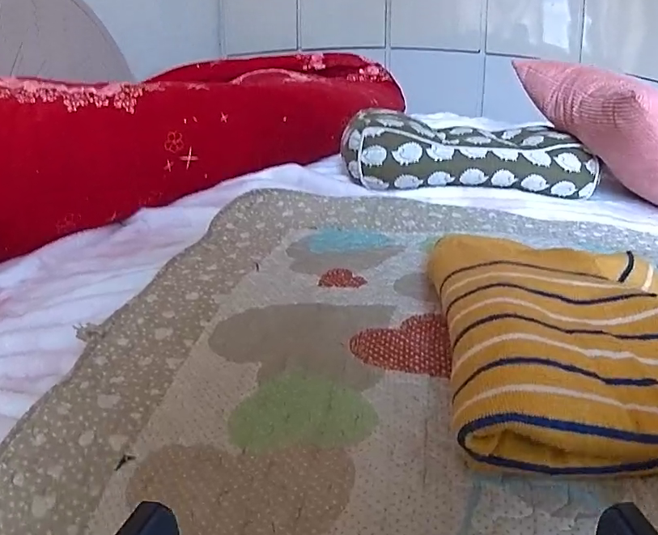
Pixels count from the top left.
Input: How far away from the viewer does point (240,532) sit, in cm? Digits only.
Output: 22.0
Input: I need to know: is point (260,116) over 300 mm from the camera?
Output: yes
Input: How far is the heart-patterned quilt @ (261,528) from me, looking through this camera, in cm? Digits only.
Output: 22.2
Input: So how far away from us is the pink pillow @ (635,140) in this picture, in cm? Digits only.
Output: 56.3
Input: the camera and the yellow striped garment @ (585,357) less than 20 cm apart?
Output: no
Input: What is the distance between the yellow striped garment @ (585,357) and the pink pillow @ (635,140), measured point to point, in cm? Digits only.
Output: 45.8
